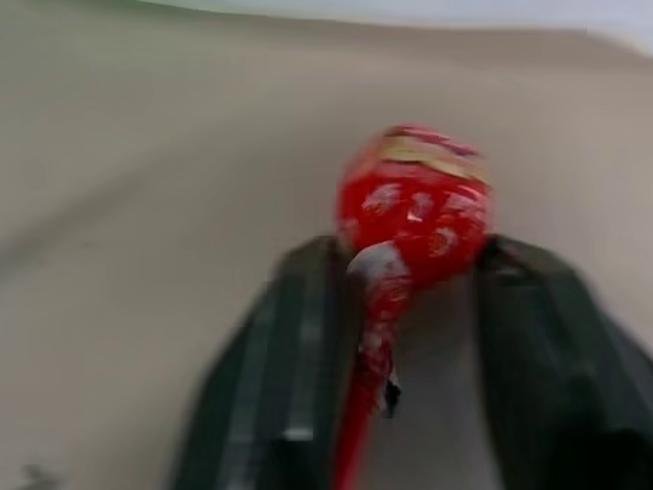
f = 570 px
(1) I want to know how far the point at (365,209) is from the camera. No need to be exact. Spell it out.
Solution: eighty-nine millimetres
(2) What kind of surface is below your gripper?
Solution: A plain, pale beige-grey surface
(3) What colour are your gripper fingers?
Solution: Very dark, almost black
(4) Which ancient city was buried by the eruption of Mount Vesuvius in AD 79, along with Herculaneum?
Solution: Pompeii
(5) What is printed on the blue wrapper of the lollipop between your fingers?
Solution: The wrapper is red, not blue; it has small pale markings
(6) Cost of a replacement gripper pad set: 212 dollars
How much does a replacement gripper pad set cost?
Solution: A replacement gripper pad set costs 212 dollars.
